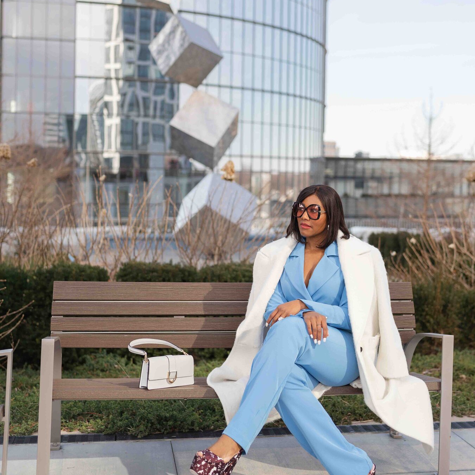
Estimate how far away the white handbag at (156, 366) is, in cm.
312.1
